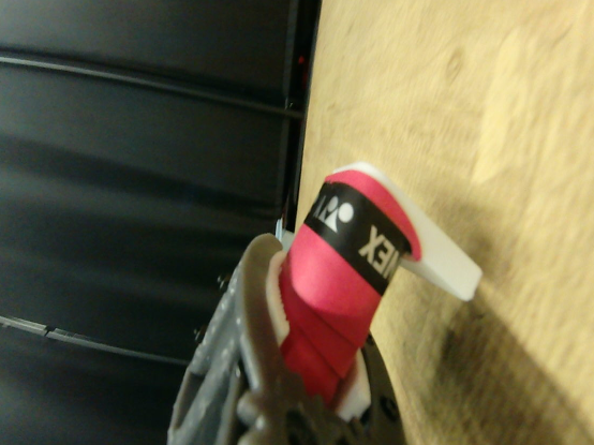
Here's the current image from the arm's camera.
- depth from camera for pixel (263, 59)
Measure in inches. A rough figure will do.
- 26 inches
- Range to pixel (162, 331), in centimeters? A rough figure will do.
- 71 centimeters
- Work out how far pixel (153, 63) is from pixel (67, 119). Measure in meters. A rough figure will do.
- 0.22 meters
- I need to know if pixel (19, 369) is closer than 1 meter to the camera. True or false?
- True
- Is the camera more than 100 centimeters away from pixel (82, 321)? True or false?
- False
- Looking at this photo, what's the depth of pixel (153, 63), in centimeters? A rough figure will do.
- 65 centimeters
